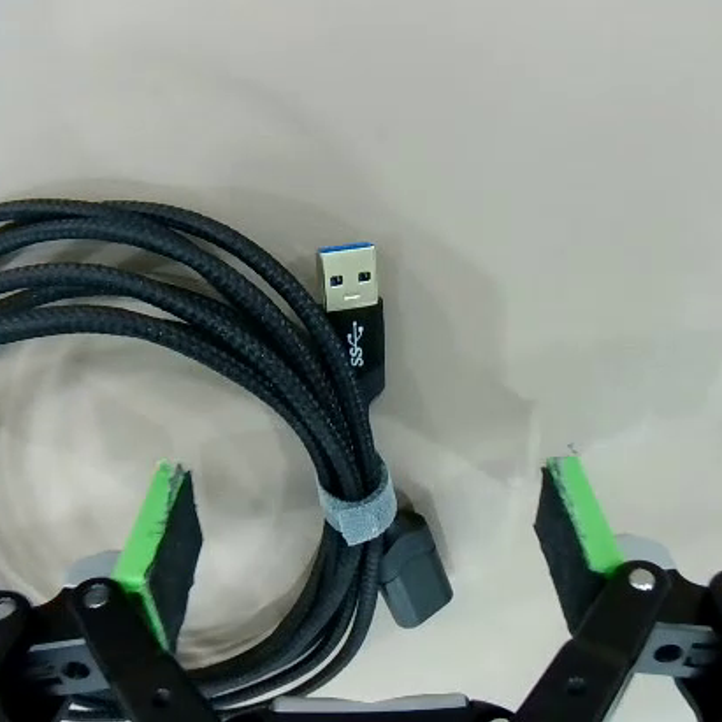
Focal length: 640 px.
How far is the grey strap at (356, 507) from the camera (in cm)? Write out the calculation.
True span ≈ 1.6 cm
Endpoints: (328, 520), (394, 492)
Span in pixels = sqrt((394 - 328)^2 + (520 - 492)^2) = 72 px
Distance from the camera = focal length * true span / span in pixels = 640 * 1.6 / 72 = 14.2 cm
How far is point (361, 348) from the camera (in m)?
0.13
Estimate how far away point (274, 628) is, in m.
0.17
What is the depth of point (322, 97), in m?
0.12
